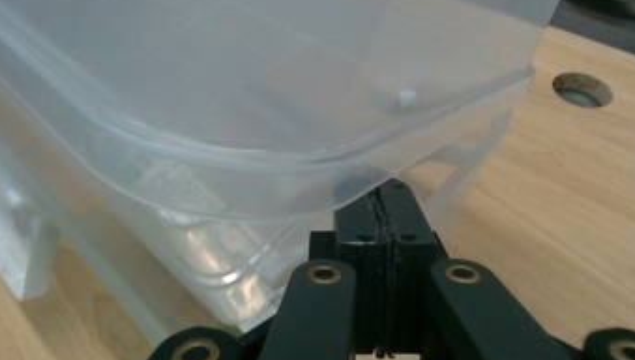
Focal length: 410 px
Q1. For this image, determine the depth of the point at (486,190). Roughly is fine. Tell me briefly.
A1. Looking through the camera, the point at (486,190) is about 28 centimetres away.

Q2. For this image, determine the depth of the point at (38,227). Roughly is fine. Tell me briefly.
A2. Looking through the camera, the point at (38,227) is about 18 centimetres away.

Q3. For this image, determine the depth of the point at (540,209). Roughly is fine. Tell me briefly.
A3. Looking through the camera, the point at (540,209) is about 27 centimetres away.

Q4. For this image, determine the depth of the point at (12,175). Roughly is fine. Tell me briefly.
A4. Looking through the camera, the point at (12,175) is about 18 centimetres away.

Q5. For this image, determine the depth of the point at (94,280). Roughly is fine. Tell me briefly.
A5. Looking through the camera, the point at (94,280) is about 25 centimetres away.

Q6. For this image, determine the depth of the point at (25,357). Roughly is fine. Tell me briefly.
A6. Looking through the camera, the point at (25,357) is about 23 centimetres away.

